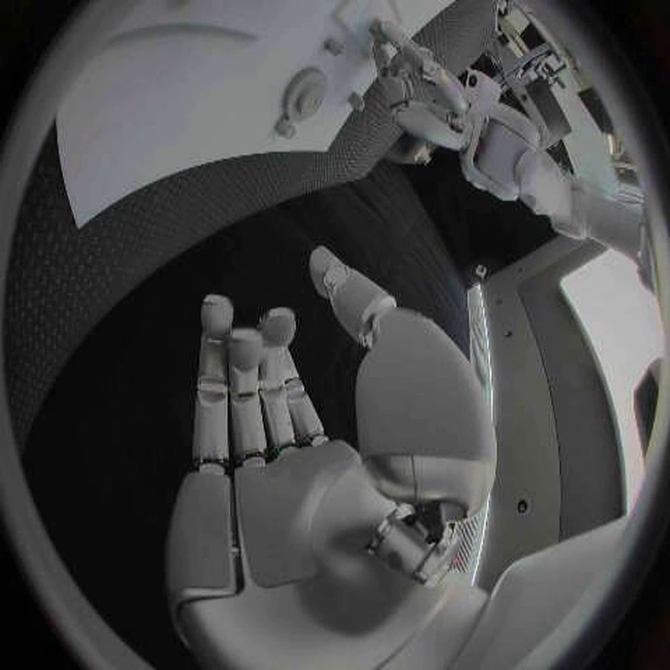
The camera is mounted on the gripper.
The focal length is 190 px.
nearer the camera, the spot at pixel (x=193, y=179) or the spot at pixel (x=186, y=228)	spot at pixel (x=193, y=179)
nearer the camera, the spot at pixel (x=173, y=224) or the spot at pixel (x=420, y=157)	spot at pixel (x=173, y=224)
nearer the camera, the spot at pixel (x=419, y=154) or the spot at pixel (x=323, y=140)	spot at pixel (x=323, y=140)
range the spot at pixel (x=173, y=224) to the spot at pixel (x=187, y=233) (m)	0.04
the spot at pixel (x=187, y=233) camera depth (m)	0.20
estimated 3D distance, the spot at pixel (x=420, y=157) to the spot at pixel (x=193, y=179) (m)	1.92
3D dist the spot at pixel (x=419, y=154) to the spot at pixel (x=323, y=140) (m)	1.62
